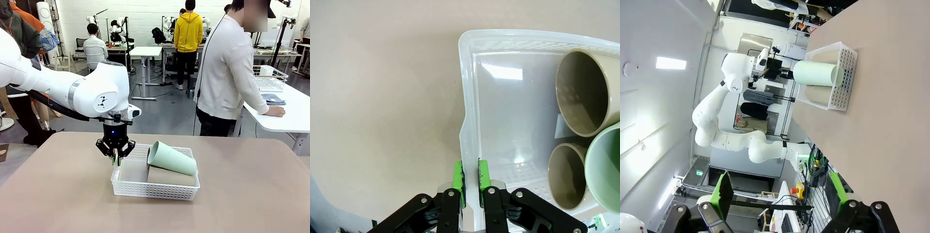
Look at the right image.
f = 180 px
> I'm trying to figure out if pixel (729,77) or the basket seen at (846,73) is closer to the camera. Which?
The basket seen at (846,73)
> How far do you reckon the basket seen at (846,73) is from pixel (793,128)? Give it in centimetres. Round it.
347 centimetres
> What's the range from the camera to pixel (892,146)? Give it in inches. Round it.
12 inches
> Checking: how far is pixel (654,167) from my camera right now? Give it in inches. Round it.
88 inches
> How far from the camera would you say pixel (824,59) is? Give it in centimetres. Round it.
56 centimetres
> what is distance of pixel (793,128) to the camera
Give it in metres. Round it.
3.94 metres
